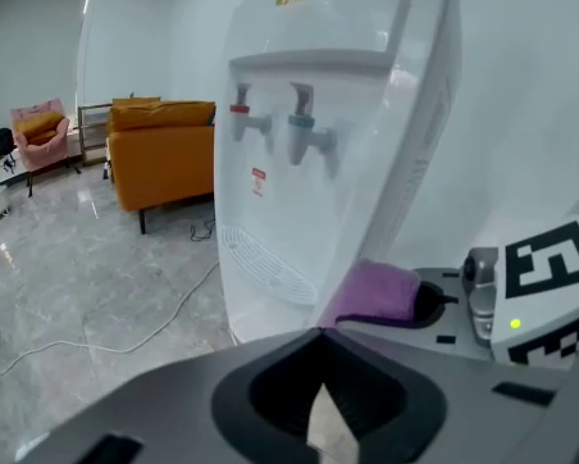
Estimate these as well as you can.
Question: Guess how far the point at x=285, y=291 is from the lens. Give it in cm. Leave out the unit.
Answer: 28.1

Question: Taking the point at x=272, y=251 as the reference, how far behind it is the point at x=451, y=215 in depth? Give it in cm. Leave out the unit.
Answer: 14.3

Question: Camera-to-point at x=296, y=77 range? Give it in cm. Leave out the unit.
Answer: 20.3

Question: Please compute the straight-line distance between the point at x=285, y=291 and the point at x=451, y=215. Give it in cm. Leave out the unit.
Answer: 58.9

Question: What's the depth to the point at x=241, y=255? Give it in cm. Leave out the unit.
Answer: 33.7

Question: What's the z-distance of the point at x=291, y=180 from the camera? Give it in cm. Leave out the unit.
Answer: 26.3

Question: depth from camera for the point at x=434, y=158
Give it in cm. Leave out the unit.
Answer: 48.0

